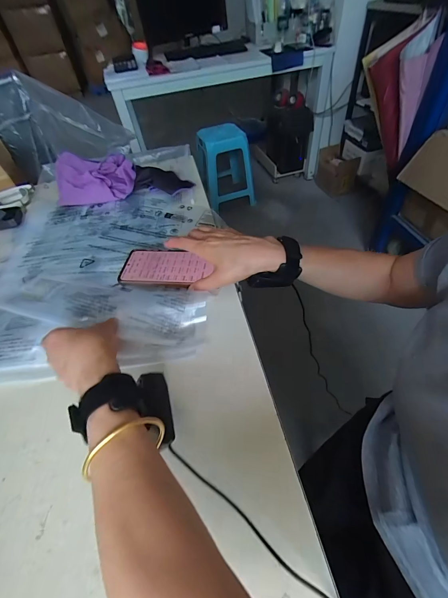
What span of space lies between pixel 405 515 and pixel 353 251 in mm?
324

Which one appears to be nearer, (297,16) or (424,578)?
(424,578)

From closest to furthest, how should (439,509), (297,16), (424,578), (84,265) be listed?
1. (439,509)
2. (424,578)
3. (84,265)
4. (297,16)

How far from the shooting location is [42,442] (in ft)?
1.00

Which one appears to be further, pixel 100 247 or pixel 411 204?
pixel 411 204

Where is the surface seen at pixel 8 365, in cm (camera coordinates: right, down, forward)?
(-27.3, 8.5, 35.9)

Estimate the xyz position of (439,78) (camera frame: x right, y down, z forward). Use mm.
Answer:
(710, -723, 928)

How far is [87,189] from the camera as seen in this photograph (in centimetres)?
60.7

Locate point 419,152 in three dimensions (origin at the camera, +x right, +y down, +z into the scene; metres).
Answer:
(0.709, -0.532, 1.024)

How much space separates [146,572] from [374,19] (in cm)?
217.6

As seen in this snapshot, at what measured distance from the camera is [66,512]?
0.27m

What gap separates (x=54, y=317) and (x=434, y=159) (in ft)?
4.03

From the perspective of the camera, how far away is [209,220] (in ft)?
1.77

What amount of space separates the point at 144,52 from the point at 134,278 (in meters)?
1.67

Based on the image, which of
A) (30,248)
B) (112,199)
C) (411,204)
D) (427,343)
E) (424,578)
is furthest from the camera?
(411,204)

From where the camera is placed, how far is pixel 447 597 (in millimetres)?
271

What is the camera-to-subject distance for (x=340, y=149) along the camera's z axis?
1.90 meters

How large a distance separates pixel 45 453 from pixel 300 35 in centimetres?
221.1

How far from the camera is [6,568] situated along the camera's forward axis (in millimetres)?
243

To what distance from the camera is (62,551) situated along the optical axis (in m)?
0.25

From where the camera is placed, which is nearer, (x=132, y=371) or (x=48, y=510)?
(x=48, y=510)

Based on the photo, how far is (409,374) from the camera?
258 mm

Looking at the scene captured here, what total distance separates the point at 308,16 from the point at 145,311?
6.968 ft
